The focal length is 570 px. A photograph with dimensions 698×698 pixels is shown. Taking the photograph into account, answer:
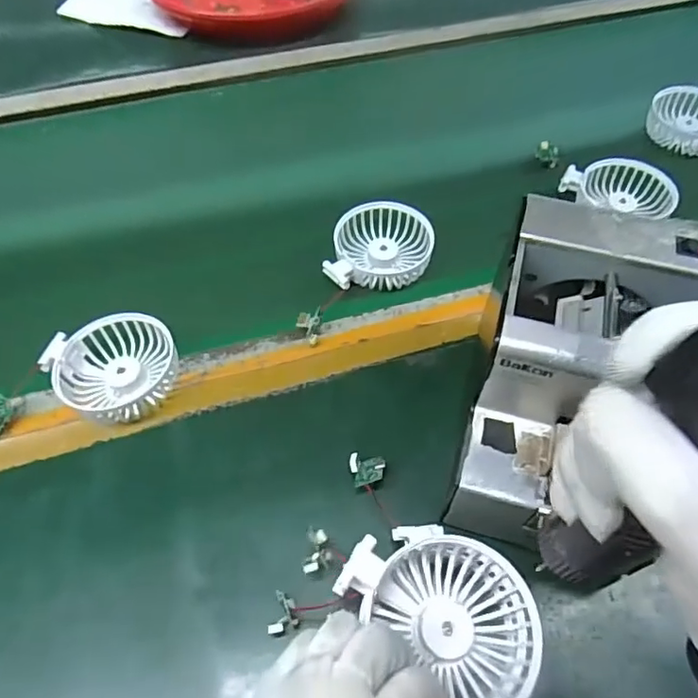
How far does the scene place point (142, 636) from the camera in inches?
14.43

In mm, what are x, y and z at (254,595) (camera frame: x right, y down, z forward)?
(-62, 162, 377)

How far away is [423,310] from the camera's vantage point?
491 mm

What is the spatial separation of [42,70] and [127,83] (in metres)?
0.12

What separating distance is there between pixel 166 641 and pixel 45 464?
161 mm

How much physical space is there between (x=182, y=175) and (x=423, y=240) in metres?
0.38

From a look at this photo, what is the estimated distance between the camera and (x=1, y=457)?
1.402ft

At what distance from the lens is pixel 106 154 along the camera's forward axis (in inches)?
27.08

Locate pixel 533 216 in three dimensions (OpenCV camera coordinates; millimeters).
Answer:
(113, -81, 349)

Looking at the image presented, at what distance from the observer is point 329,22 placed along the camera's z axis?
2.486 ft

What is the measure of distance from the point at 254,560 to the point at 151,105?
0.55 meters

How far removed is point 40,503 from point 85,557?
5.6 centimetres

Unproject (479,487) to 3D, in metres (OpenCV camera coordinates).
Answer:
(0.075, 0.080, 0.328)

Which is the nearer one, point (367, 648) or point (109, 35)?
point (367, 648)

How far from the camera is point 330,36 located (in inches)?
30.01

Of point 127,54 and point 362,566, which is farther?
point 127,54

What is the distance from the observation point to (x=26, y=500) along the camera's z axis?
1.359 feet

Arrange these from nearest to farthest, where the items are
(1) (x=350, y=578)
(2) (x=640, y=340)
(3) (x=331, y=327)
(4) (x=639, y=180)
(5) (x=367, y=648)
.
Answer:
(2) (x=640, y=340) → (5) (x=367, y=648) → (1) (x=350, y=578) → (3) (x=331, y=327) → (4) (x=639, y=180)

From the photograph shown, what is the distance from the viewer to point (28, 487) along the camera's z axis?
16.49 inches

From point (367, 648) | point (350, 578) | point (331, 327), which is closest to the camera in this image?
point (367, 648)

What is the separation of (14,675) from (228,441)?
0.19 m

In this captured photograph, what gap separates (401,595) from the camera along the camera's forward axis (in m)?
0.32

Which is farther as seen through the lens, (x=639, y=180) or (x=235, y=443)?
(x=639, y=180)
